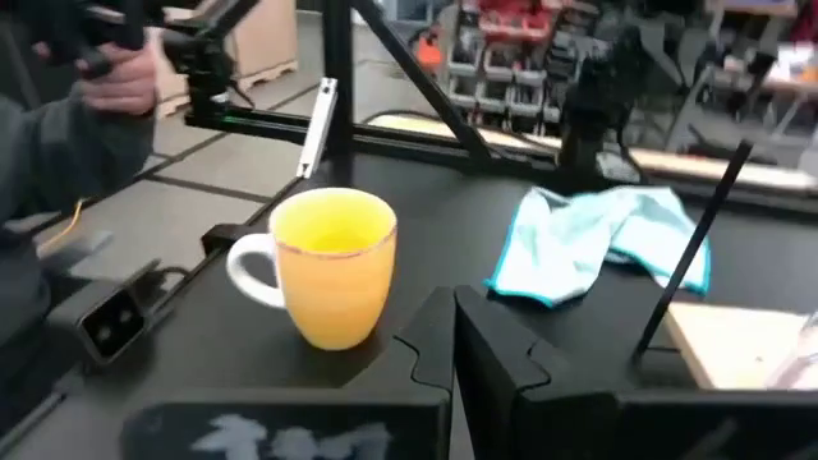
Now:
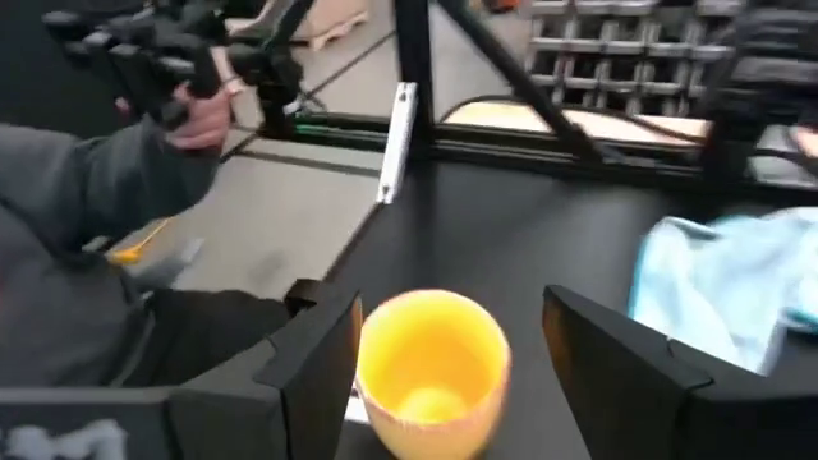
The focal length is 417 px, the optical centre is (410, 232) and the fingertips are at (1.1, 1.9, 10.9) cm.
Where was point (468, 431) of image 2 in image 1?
[361, 265]
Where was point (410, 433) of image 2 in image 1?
[314, 262]
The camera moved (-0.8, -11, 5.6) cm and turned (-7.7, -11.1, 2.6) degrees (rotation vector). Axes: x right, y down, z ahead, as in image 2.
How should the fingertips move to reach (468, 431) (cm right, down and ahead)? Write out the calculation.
Match in image 1: (361, 265)
Lens distortion: small
With the camera's turn undone = (361, 265) rotated by (7.7, 11.1, -2.6) degrees = (442, 209)
Disparity in y = 209 - 431 = -222 px
Pixels from centre = 209 - 232 = -23 px
Depth = (focal length · move down - pixels from centre · move ahead) / disparity = (417 · (-11) - (-23) · 5.6) / (-222) = (-4587 - (-128.8)) / (-222) = -4458.2 / (-222) = 20.1 cm
Right of the camera = (x - centre x) · depth / focal length = (468 - 410) · 20.1 / 417 = 2.8 cm
Down from the camera = (y - centre y) · depth / focal length = (431 - 232) · 20.1 / 417 = 9.6 cm
From the fingertips = (right, down, depth) - fingertips = (2.8, 9.6, 20.1) - (1.1, 1.9, 10.9) = (1.7, 7.7, 9.2) cm
Between the fingers? no
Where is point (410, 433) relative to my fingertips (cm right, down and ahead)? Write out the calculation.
Match in image 1: (314, 262)
Lens distortion: small
With the camera's turn undone = (314, 262) rotated by (7.7, 11.1, -2.6) degrees = (397, 208)
Disparity in y = 208 - 433 = -225 px
Pixels from centre = 208 - 232 = -24 px
Depth = (focal length · move down - pixels from centre · move ahead) / disparity = (417 · (-11) - (-24) · 5.6) / (-225) = (-4587 - (-134.4)) / (-225) = -4452.6 / (-225) = 19.8 cm
Right of the camera = (x - centre x) · depth / focal length = (410 - 410) · 19.8 / 417 = 0.0 cm
Down from the camera = (y - centre y) · depth / focal length = (433 - 232) · 19.8 / 417 = 9.5 cm
From the fingertips = (right, down, depth) - fingertips = (0.0, 9.5, 19.8) - (1.1, 1.9, 10.9) = (-1.1, 7.6, 8.9) cm
Between the fingers? no
